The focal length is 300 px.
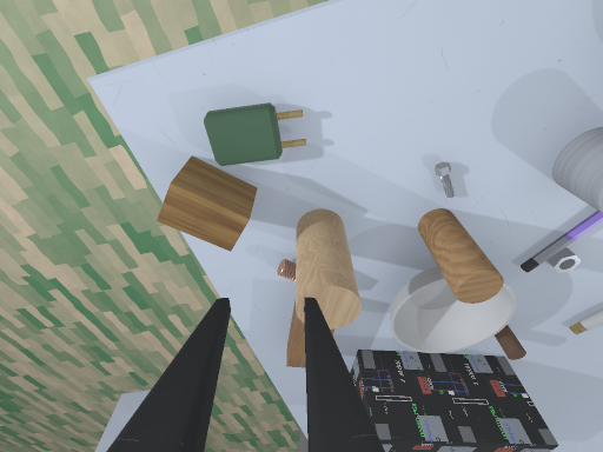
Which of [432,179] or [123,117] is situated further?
[432,179]

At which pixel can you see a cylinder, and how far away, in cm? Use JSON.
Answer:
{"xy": [325, 268], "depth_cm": 18.5}

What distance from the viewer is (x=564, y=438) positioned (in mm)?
510

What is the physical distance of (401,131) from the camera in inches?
8.15

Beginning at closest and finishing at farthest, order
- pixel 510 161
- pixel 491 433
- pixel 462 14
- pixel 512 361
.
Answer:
pixel 462 14 < pixel 510 161 < pixel 491 433 < pixel 512 361

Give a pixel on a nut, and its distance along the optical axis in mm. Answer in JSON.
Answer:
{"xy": [565, 263], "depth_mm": 273}

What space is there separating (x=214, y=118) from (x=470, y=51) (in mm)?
160

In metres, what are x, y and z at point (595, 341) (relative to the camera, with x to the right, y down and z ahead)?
(0.345, 0.136, 0.350)

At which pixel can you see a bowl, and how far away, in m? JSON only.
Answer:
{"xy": [445, 316], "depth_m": 0.307}

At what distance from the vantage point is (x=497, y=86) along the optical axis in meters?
0.191

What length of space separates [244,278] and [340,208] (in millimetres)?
117

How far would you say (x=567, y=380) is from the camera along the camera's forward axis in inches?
15.77

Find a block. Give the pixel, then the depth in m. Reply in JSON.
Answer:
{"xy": [207, 204], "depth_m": 0.188}

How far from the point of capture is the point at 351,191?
0.767ft

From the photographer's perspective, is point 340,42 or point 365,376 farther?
point 365,376

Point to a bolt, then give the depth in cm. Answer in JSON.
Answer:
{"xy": [445, 178], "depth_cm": 22.0}

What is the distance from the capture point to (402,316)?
298 millimetres

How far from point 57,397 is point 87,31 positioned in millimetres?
2096

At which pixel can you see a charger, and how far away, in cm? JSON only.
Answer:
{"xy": [247, 133], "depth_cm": 19.0}

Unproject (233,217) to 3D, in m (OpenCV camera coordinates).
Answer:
(-0.044, -0.006, 0.194)

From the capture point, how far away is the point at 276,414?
1970 mm

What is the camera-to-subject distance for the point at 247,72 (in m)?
0.186

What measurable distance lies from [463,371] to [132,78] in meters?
0.422
